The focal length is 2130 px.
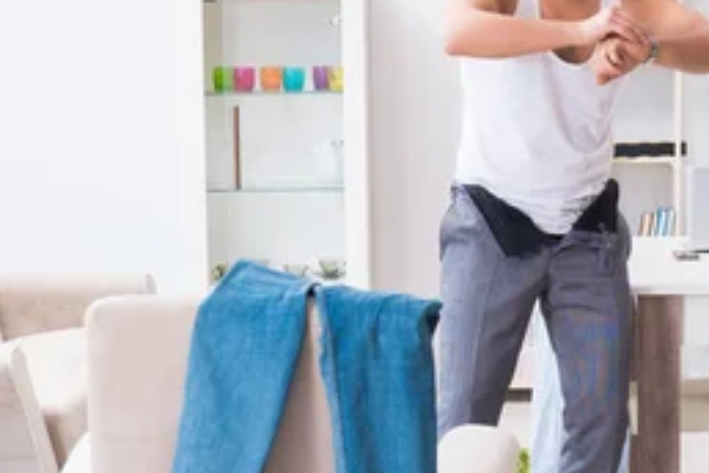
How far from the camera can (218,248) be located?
7.01 metres

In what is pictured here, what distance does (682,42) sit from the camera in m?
4.06

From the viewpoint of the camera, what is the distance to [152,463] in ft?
10.3

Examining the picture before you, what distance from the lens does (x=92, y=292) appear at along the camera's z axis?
5.91 m

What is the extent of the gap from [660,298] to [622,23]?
71 centimetres

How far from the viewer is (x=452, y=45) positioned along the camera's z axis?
12.6ft

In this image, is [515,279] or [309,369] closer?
[309,369]

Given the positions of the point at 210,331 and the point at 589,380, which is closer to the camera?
the point at 210,331

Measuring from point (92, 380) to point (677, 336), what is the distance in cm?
154

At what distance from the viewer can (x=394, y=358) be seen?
3.02m

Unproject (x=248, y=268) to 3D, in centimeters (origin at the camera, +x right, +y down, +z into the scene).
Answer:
(-15, 5, 314)

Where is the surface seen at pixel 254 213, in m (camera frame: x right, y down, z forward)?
(-0.33, -0.08, 7.00)

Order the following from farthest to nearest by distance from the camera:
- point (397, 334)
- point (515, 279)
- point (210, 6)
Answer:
point (210, 6)
point (515, 279)
point (397, 334)

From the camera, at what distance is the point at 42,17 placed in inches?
288

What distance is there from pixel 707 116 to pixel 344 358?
4358 mm

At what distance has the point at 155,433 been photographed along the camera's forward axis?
3.12 meters

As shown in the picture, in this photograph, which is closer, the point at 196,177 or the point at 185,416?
the point at 185,416

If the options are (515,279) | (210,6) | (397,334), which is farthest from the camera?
(210,6)

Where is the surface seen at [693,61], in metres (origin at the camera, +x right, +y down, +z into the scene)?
(0.65, -0.34, 4.09)

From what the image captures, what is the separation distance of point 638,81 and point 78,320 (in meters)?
2.28

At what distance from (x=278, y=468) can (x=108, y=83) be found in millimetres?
4347

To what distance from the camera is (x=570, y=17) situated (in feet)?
13.3

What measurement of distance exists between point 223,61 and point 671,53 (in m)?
3.08
